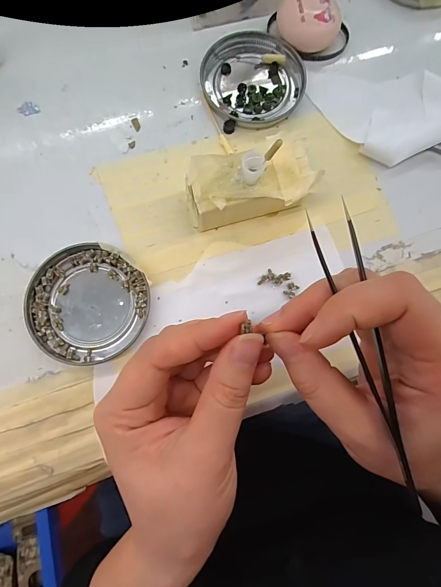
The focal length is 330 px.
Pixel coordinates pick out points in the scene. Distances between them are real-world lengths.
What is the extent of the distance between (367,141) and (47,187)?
0.784 feet

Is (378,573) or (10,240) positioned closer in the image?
(378,573)

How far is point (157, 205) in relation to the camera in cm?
24.3

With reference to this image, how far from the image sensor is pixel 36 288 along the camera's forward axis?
22.2cm

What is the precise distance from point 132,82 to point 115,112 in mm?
31

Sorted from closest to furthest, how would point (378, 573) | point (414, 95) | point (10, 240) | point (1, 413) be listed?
point (378, 573), point (1, 413), point (10, 240), point (414, 95)

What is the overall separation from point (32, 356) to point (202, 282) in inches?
4.89

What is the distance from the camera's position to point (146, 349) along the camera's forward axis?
0.479ft

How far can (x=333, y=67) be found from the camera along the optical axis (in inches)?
10.61

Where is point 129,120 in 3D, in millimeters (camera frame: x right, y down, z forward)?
(-70, -132, 251)

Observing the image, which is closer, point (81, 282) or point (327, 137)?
point (81, 282)

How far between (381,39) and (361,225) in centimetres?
16.8

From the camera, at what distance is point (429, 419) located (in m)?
0.13

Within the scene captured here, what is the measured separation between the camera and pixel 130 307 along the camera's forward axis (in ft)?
0.74

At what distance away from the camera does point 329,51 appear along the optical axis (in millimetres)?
265

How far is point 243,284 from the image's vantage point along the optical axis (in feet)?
0.76

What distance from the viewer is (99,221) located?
0.24 metres

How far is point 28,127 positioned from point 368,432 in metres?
0.30

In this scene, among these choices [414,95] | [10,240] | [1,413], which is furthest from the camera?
[414,95]

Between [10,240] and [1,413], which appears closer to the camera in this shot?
[1,413]

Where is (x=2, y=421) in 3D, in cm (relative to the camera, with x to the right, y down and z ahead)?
(-13.7, 8.1, 20.8)

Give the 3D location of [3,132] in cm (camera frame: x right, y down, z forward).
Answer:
(-16.5, -12.2, 25.0)

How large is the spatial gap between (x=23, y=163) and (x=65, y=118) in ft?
0.15
